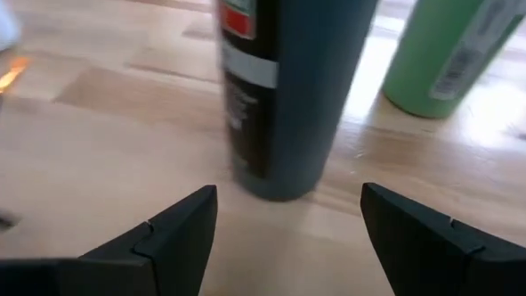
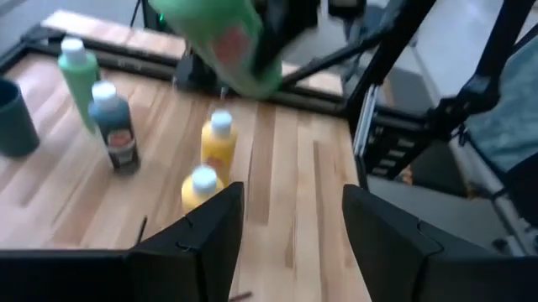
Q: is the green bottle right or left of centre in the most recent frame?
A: left
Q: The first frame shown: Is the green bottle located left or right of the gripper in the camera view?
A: right
